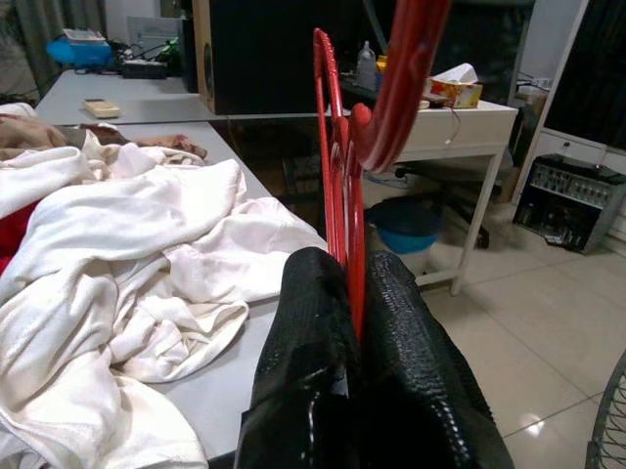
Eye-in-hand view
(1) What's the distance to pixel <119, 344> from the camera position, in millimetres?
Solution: Approx. 231 mm
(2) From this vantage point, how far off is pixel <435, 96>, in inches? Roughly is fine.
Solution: Approx. 44 in
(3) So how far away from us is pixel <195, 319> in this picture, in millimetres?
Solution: Approx. 268 mm
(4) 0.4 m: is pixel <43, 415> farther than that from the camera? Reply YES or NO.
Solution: NO
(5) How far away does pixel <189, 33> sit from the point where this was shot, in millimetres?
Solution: Approx. 1016 mm
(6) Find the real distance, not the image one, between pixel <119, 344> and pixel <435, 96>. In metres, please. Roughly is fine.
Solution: Approx. 1.08 m
